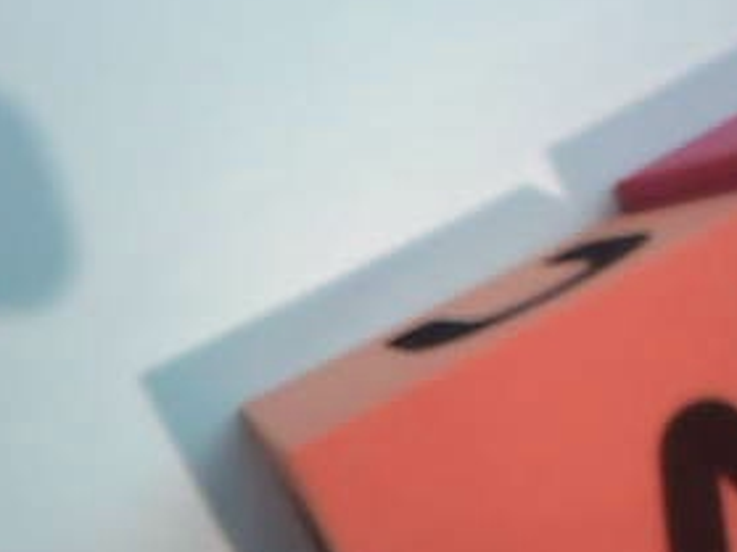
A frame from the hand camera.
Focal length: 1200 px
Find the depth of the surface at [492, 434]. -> 10 centimetres.
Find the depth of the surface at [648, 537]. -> 10 centimetres.
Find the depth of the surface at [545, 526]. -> 10 centimetres.
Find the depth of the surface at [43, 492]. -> 14 centimetres.
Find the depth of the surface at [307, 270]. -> 15 centimetres.
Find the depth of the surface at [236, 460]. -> 14 centimetres.
